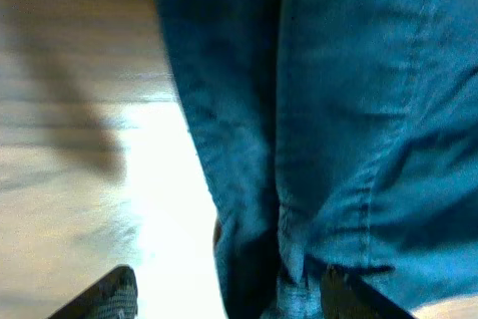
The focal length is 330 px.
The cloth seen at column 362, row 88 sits 0.077 m from the gripper's fingertips.
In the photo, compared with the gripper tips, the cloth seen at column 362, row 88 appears higher.
